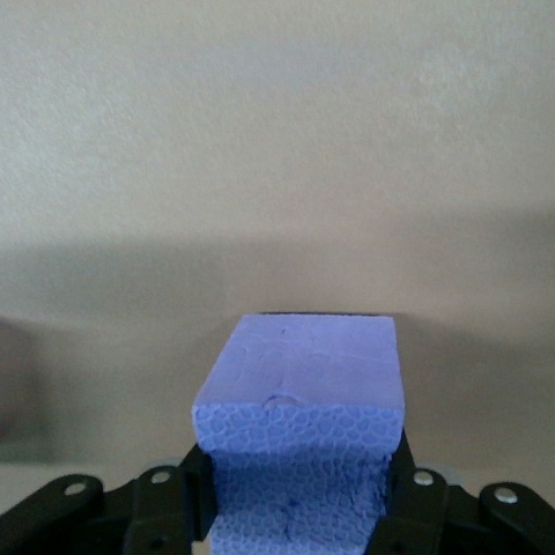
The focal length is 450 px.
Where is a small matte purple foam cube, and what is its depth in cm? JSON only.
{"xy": [300, 404], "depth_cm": 12.1}
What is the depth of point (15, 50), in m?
0.158
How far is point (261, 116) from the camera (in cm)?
16.4
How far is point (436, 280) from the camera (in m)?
0.179
